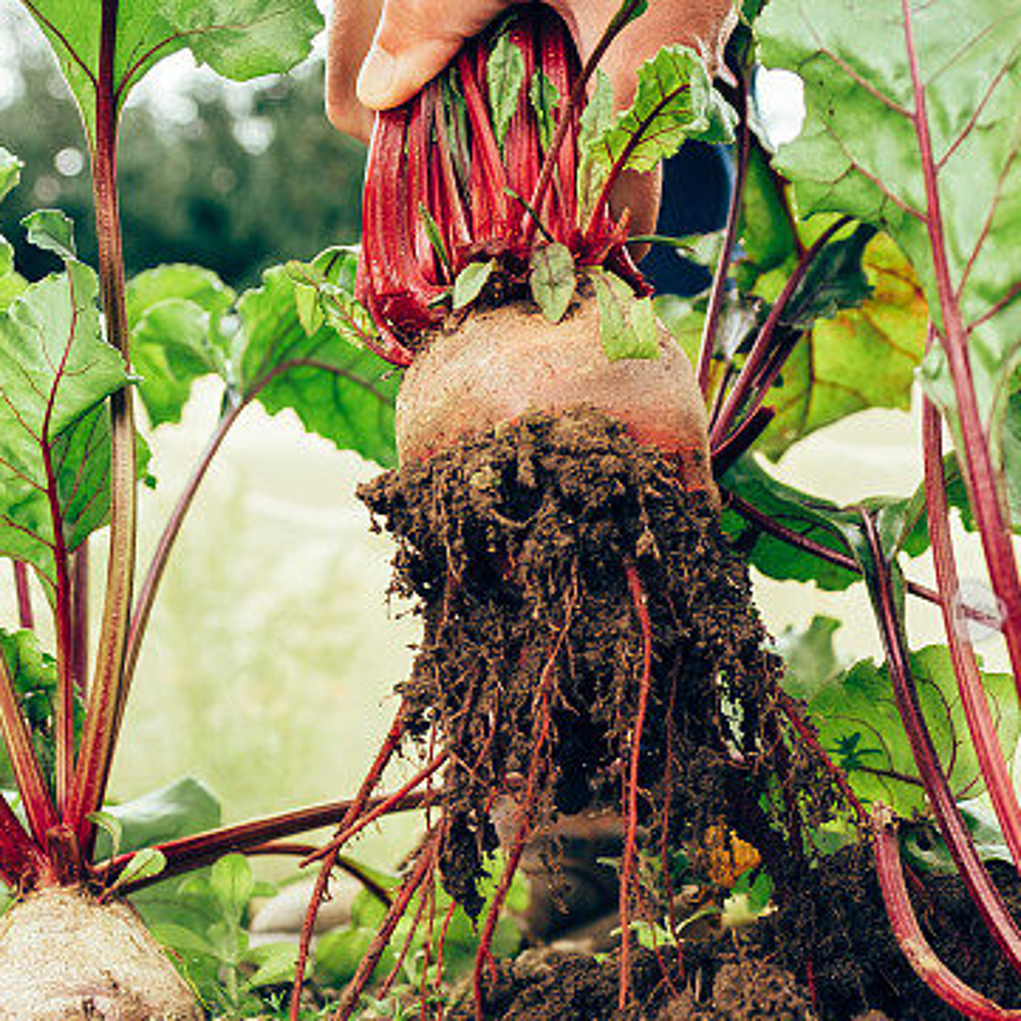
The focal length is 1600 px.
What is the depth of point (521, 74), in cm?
51.7
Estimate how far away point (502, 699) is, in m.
0.47
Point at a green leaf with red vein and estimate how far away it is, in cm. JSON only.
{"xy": [934, 103], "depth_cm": 39.4}
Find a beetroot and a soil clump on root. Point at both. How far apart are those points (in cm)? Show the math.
Beetroot: pixel (552, 535), depth ≈ 45.2 cm
Soil clump on root: pixel (589, 654), depth ≈ 45.7 cm
Gap in the image plane ≈ 3.5 cm
Depth gap = 45.7 − 45.2 = 0.5 cm
Straight-line distance = √(gap in the image plane² + depth gap²) = √(3.5² + 0.5²) = 3.5 cm
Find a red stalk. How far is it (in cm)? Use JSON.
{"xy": [1011, 578], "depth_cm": 39.5}
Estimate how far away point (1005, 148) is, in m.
0.38
